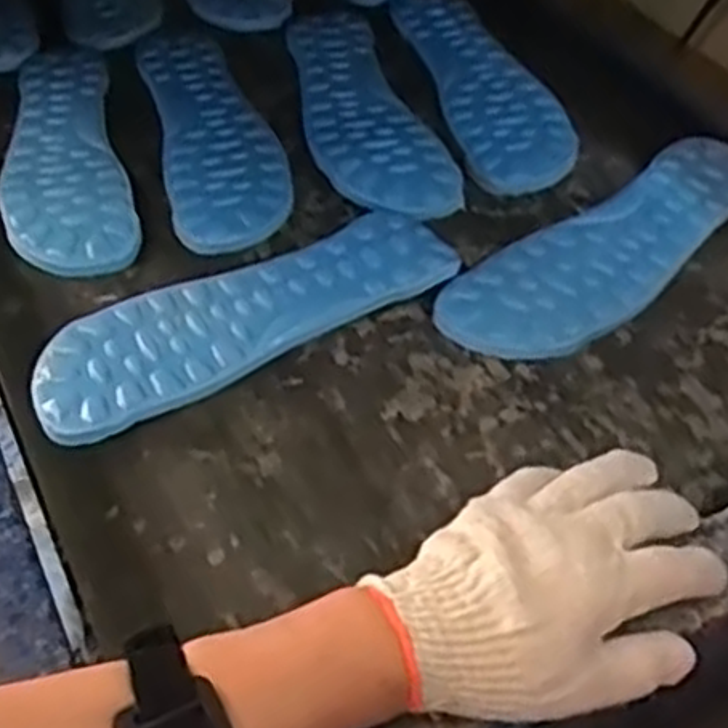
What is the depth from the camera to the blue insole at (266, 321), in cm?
58.9
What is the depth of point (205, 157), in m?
0.72
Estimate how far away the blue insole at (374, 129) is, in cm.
74.0
